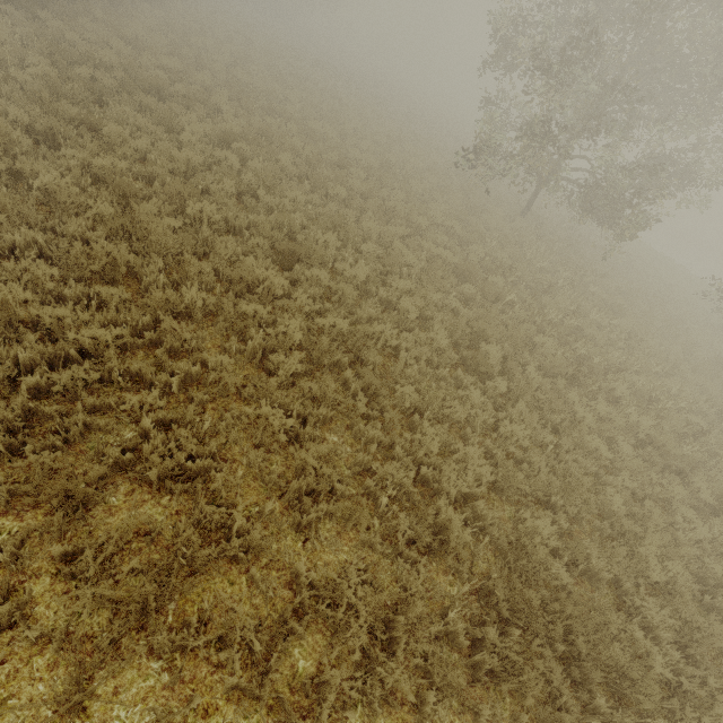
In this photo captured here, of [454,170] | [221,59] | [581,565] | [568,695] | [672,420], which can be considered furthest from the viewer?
[454,170]

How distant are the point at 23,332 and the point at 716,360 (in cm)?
2036

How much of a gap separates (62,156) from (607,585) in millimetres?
12081

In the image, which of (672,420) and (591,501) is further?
(672,420)

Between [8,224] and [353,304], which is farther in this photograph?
[353,304]

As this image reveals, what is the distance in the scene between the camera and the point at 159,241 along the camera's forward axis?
6.13 meters

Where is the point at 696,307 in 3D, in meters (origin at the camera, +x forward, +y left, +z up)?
(19.47, -18.04, 2.89)

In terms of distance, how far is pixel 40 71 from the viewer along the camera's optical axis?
854 centimetres

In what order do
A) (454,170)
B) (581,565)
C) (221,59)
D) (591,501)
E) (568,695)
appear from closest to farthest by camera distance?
(568,695), (581,565), (591,501), (221,59), (454,170)

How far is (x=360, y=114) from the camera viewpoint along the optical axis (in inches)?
830

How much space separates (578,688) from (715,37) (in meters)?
20.0

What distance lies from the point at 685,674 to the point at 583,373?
17.9 ft

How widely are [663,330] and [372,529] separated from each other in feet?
53.5

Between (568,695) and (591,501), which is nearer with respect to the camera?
(568,695)

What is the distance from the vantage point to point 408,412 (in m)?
5.93

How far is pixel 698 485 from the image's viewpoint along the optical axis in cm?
704

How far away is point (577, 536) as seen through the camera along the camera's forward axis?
5203mm

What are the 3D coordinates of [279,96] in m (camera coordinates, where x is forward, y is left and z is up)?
(17.06, 3.87, 12.50)

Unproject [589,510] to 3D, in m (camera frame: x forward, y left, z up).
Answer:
(5.68, -3.58, -2.34)

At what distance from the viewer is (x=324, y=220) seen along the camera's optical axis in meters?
9.13

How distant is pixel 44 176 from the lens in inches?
241

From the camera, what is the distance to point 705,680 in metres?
4.36
